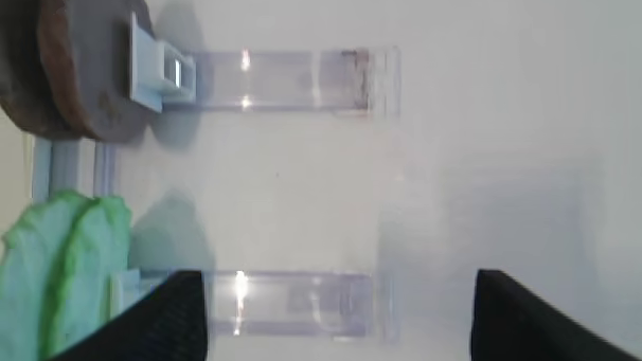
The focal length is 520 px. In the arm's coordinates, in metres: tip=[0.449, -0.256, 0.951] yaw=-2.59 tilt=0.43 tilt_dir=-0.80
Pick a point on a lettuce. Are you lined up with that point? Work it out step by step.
Lettuce: at (56, 268)
Where the gripper would land: (365, 255)
Error right in the picture: about -0.121 m
Error up in the picture: about -0.001 m
Picture right, in the arm's axes = (cos(yaw), sin(yaw)) = (cos(-2.59), sin(-2.59)) = (-0.852, -0.524)
Picture up, in the arm's axes = (-sin(yaw), cos(yaw)) = (0.524, -0.852)
Move = error right * picture right + error up * picture up = -0.121 * (-0.852, -0.524) + (-0.001) * (0.524, -0.852) = (0.103, 0.064) m
Goal = tip + move = (0.449, -0.256) + (0.103, 0.064) = (0.552, -0.192) m
Length of the move = sqrt(0.103^2 + 0.064^2) = 0.121 m
Lined up (within 0.02 m)? 0.121 >= 0.02, so no
